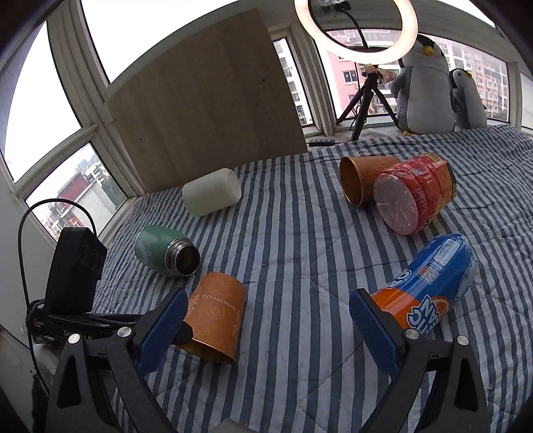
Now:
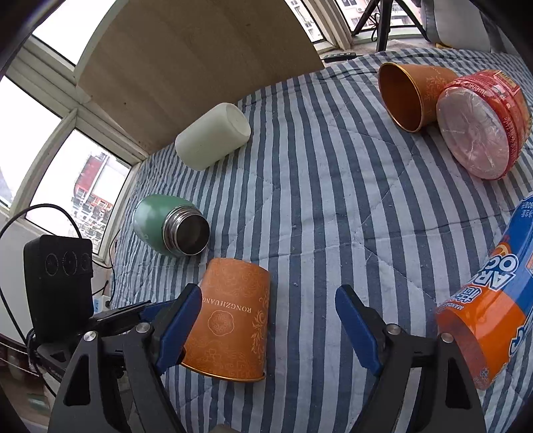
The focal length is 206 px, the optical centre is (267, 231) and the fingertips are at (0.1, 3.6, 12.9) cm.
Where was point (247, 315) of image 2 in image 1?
[232, 311]
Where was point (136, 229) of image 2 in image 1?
[138, 248]
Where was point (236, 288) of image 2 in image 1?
[227, 292]
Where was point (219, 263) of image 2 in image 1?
[216, 275]
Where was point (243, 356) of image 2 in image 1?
[227, 338]
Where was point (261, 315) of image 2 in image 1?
[239, 314]
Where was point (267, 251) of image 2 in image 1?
[242, 279]
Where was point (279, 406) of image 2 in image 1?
[239, 392]
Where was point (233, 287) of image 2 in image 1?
[225, 291]
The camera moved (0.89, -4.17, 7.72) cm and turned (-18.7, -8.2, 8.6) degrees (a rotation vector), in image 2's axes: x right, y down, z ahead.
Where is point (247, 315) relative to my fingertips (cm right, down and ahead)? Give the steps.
In image 1: (232, 311)
Lens distortion: small
Without the rotation = (232, 311) rotated by (18.7, 8.2, -8.6) degrees = (270, 242)
Shift in y = 242 - 315 = -73 px
Pixels from centre = 242 - 231 = 11 px
Depth = (focal length * move down - pixels from centre * move ahead) / shift = (206 * (-4.17) - 11 * 7.72) / (-73) = (-859.02 - 84.92) / (-73) = -943.94 / (-73) = 12.9 cm
Right of the camera ≈ -1.4 cm
Down from the camera ≈ 5.7 cm
Offset = (right, down, depth) - fingertips = (-1.4, 5.7, 12.9) - (0.1, 3.6, 12.9) = (-1.5, 2.1, 0.0) cm
If I closed now, would that point be between the fingertips? no
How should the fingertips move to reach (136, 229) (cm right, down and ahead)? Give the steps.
In image 1: (138, 248)
Lens distortion: noticeable, but triangulation still works here
Without the rotation = (138, 248) rotated by (18.7, 8.2, -8.6) degrees = (173, 197)
Shift in x = 173 - 136 = 37 px
Pixels from centre = 173 - 267 = -94 px
Depth = (focal length * move right - pixels from centre * move ahead) / shift = (206 * 0.89 - (-94) * 7.72) / 37 = (183.34 - (-725.68)) / 37 = 909.02 / 37 = 24.6 cm
Right of the camera ≈ -18.3 cm
Down from the camera ≈ -0.1 cm
Offset = (right, down, depth) - fingertips = (-18.3, -0.1, 24.6) - (0.1, 3.6, 12.9) = (-18.4, -3.7, 11.7) cm
If I closed now, would that point be between the fingertips? no
